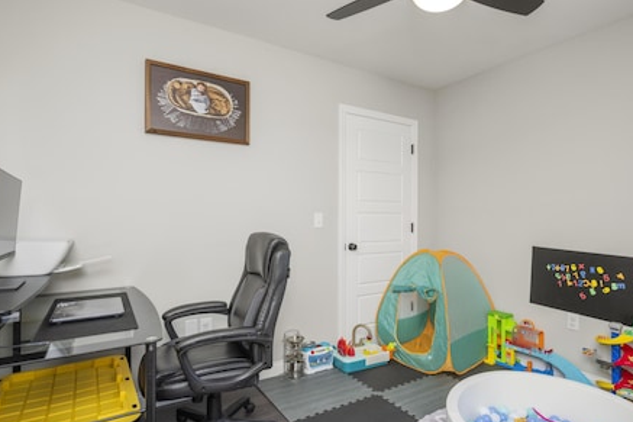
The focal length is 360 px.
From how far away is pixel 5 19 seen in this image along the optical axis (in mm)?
2179

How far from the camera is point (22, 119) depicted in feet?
7.26

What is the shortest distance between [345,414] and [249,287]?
39.0 inches

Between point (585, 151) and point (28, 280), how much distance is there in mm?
3512

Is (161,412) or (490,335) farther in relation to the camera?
(490,335)

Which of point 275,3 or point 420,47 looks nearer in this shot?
point 275,3

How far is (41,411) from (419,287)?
2.46m

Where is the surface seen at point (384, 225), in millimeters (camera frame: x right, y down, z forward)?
(676, 142, 3431)

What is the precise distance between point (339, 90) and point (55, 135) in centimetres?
204

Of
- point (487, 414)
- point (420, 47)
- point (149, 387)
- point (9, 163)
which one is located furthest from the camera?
point (420, 47)

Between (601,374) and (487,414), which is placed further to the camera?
(601,374)

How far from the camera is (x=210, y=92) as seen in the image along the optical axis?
265 cm

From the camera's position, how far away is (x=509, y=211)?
9.97ft

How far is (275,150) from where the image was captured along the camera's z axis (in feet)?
9.60

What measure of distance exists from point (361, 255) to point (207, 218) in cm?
139

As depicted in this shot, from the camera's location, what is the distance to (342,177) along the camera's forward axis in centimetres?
321

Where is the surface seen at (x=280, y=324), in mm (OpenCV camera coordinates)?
(-267, 902, 2922)

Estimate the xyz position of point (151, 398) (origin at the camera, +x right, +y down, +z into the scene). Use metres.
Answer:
(-0.60, 0.69, 1.41)

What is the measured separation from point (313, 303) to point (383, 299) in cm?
63

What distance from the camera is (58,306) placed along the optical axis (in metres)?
1.83

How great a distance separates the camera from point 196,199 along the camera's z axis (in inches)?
104

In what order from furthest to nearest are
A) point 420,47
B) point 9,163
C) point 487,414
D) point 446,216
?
point 446,216, point 420,47, point 9,163, point 487,414

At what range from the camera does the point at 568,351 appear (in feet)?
8.36
